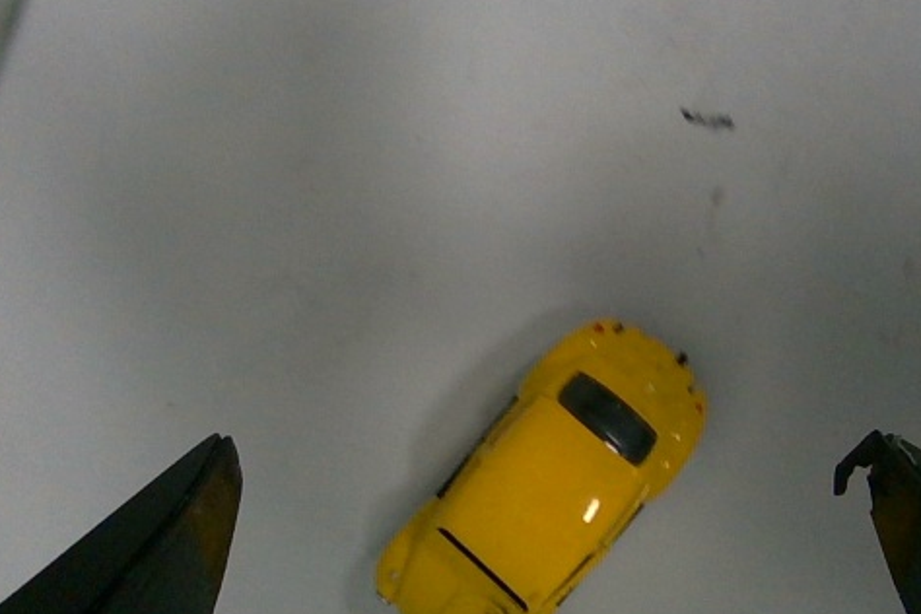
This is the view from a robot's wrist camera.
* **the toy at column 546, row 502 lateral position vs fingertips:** 0.4 in right
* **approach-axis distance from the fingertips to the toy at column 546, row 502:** 2.1 in
